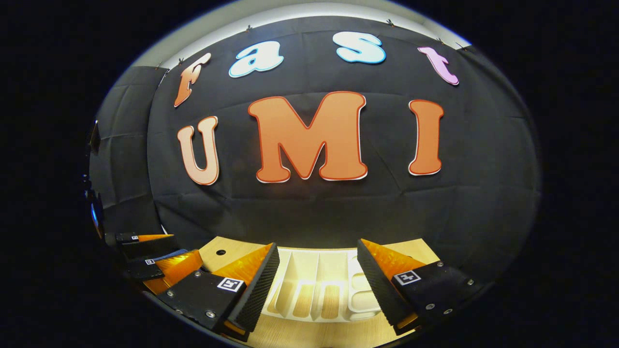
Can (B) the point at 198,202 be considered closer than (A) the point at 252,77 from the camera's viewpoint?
No

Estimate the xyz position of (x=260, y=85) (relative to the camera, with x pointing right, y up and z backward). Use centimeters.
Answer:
(-15.7, 33.4, -39.3)

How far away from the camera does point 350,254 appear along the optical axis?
343mm

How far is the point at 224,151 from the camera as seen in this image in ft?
1.56

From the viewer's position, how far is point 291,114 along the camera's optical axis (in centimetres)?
39.8

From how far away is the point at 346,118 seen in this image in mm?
379

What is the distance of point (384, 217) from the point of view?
18.84 inches

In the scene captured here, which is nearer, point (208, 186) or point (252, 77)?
point (252, 77)

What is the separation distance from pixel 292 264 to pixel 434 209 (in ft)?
1.77

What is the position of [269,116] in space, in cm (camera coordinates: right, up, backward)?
(-12.0, 20.3, -40.8)

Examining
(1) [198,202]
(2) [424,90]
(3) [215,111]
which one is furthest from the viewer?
(1) [198,202]

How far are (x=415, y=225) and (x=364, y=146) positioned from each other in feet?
1.36

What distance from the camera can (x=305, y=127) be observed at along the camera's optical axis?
403mm

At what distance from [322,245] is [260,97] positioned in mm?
654

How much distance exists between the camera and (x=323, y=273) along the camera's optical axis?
36.9 centimetres

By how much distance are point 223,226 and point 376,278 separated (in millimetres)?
725

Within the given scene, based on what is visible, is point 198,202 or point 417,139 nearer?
point 417,139

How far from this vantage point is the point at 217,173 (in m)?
0.50

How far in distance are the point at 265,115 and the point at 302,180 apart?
24.7 cm

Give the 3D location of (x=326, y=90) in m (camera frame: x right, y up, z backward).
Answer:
(0.045, 0.279, -0.370)

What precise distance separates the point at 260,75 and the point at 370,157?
46.5 cm

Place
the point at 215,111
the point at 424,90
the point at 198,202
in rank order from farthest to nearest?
the point at 198,202 → the point at 215,111 → the point at 424,90

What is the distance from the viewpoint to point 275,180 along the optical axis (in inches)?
18.71
